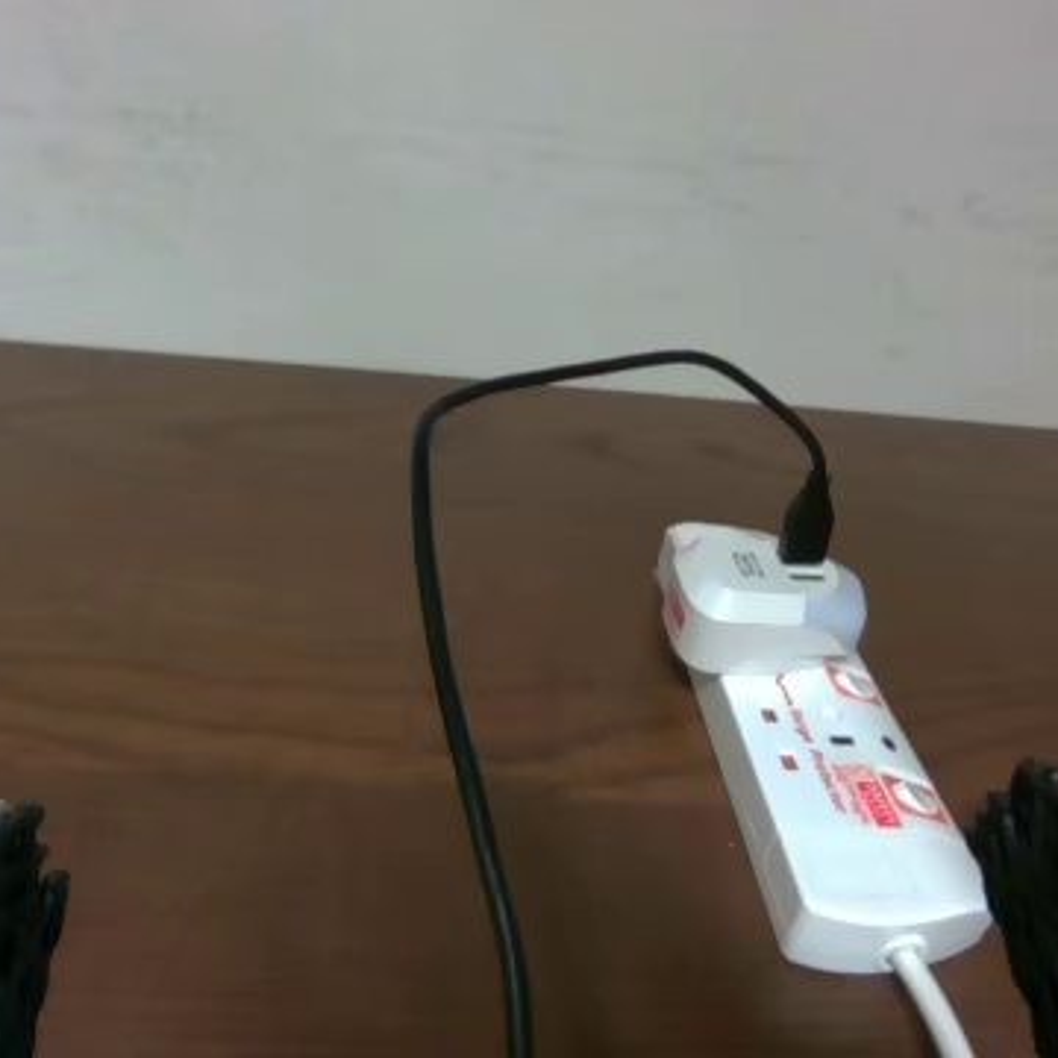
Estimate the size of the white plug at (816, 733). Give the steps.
Actual size ≈ 15.8 cm
Opposite edges: (743, 530), (903, 973)
Size in the image = √((903 - 743)² + (973 - 530)²) = 471 px
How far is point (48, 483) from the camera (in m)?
0.450
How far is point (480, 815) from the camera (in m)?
0.305
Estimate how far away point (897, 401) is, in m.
0.642
